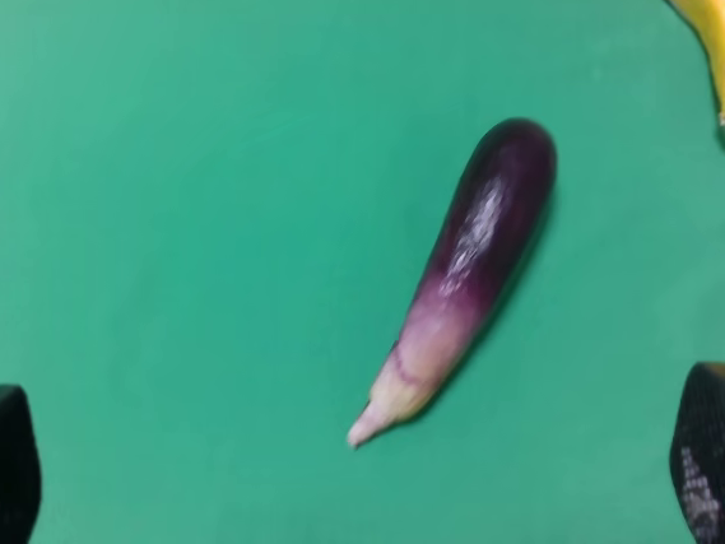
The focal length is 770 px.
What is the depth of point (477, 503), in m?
0.358
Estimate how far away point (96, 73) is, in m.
0.380
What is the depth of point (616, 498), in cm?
36.5
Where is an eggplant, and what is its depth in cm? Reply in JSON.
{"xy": [472, 265], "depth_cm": 34.1}
